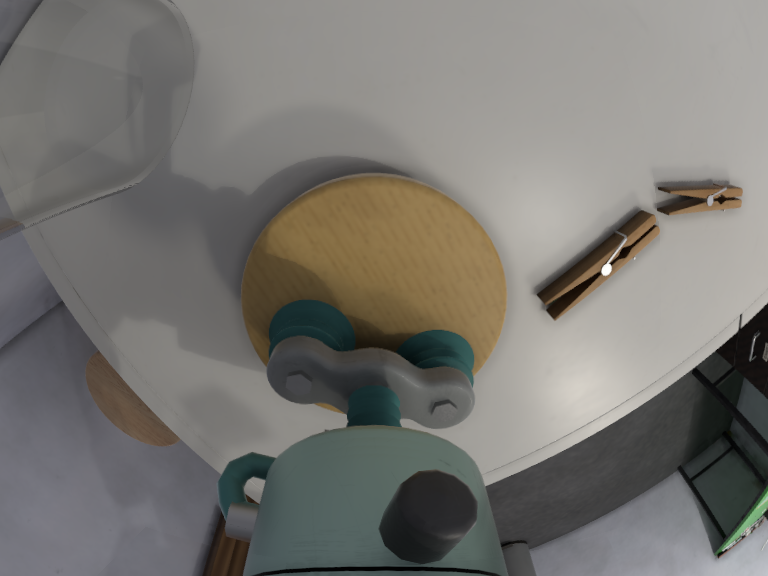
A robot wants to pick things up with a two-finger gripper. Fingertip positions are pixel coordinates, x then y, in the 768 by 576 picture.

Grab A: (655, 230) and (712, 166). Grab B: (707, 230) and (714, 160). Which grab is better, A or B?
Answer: B

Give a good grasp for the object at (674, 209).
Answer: [[698, 227], [702, 165]]

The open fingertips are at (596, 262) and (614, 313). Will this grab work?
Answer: No

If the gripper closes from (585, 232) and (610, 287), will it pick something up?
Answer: Yes

